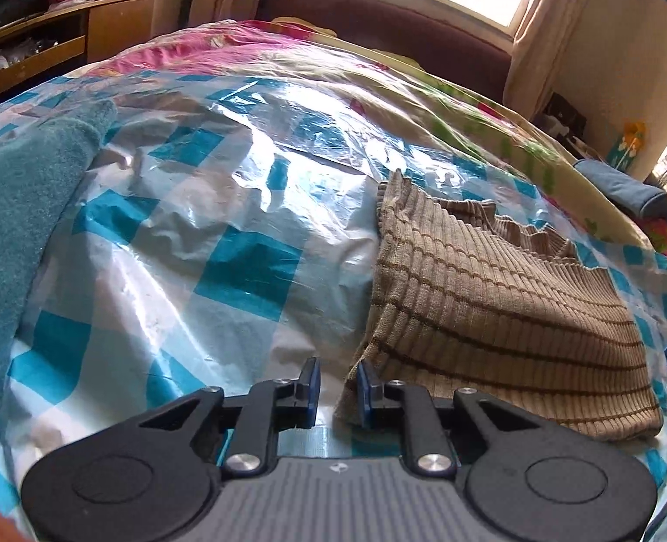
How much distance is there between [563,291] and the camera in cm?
26.4

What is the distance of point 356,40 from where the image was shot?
161.6cm

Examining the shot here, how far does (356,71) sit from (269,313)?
1.858 ft

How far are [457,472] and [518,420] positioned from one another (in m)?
0.030

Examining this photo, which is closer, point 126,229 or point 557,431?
point 557,431

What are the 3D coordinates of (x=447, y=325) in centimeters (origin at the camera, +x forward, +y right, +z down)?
(18.9, 7.0, 3.3)

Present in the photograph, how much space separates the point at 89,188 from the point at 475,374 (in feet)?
1.022

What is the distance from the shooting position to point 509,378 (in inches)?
7.84

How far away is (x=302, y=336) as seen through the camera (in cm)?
18.5

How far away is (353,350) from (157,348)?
110 millimetres

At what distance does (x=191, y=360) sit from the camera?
0.463 ft

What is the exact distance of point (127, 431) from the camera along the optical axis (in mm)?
60

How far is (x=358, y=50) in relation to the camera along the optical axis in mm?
891

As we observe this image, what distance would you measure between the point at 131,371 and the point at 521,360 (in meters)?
0.241

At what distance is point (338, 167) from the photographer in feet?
1.039

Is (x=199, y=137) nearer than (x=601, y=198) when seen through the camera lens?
Yes

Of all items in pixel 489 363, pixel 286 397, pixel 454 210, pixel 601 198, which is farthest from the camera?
pixel 601 198

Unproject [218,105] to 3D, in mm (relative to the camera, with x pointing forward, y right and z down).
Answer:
(305, -124, -180)

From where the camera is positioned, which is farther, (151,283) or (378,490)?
(151,283)

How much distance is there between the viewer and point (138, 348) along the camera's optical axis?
0.124 meters

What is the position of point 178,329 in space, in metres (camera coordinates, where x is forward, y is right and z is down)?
(0.152, -0.080, 0.029)

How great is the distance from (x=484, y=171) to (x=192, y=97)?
0.419m

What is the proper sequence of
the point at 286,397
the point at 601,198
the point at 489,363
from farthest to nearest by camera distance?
the point at 601,198, the point at 489,363, the point at 286,397
